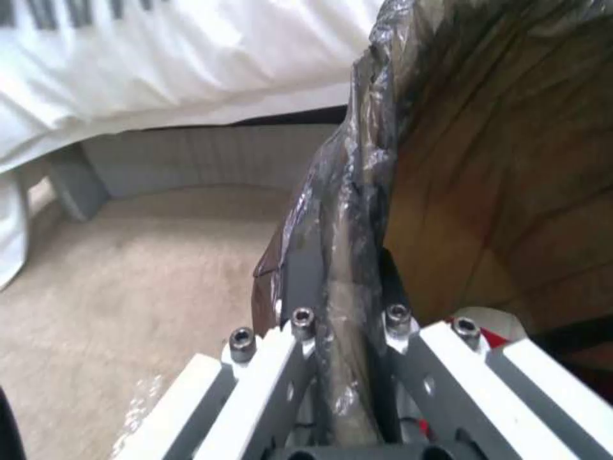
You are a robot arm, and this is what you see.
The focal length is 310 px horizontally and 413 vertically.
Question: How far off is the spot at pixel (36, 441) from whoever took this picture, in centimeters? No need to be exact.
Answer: Roughly 54 cm.

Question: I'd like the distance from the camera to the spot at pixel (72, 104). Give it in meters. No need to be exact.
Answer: Its depth is about 0.65 m.

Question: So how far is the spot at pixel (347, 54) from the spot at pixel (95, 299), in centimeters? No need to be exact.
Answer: approx 68 cm

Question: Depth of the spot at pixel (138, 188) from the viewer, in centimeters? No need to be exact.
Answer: Close to 92 cm.

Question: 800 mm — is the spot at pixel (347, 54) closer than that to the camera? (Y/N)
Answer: Y

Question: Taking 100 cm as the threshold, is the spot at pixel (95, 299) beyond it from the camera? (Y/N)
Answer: N

